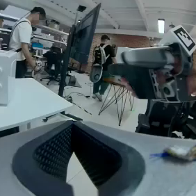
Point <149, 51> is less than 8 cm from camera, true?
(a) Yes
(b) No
b
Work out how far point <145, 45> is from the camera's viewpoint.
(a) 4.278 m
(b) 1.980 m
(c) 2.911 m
a
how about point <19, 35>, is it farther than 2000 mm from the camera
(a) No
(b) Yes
a
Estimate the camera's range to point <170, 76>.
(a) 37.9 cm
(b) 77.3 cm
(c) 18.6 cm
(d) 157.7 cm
c
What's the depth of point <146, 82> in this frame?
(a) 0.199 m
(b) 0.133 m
a
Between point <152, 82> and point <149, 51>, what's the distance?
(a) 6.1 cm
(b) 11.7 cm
a
